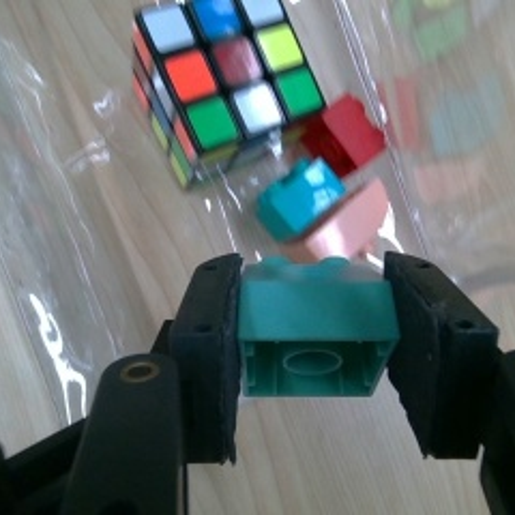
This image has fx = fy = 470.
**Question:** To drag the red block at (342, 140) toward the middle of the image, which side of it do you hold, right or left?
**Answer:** left

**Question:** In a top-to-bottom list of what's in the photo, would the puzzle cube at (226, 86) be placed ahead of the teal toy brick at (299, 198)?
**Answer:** yes

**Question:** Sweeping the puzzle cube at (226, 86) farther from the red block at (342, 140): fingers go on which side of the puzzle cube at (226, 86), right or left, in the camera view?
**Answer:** right

